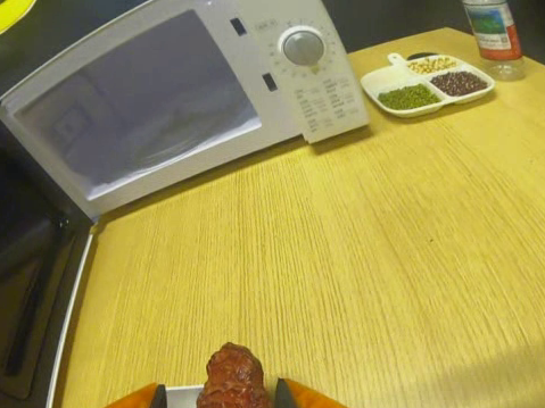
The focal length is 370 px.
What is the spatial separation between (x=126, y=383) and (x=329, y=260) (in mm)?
205

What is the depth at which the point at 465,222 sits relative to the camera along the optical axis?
0.259 metres

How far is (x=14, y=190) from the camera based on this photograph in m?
0.329

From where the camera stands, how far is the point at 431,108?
37.1 centimetres

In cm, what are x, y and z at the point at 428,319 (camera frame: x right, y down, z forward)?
(10.3, 8.1, 21.5)

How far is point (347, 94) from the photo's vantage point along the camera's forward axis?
1.197 feet

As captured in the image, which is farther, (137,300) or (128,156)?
(128,156)

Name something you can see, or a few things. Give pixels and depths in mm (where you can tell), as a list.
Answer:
- white divided dish (430, 85): 405 mm
- table (446, 249): 248 mm
- clear plastic bottle (487, 10)
- microwave (207, 81): 371 mm

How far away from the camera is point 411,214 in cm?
28.8

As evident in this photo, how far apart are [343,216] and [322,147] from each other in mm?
125

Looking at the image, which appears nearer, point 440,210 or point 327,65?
point 440,210

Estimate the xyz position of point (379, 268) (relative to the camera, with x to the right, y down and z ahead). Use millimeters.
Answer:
(79, 52, 261)

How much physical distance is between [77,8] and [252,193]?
665 mm

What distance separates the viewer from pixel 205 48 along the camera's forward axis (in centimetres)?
33.6

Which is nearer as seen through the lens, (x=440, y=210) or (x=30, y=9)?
(x=440, y=210)

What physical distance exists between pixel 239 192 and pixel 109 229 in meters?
0.199

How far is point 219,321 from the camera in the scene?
281 millimetres

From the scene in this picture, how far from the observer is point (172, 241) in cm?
38.7
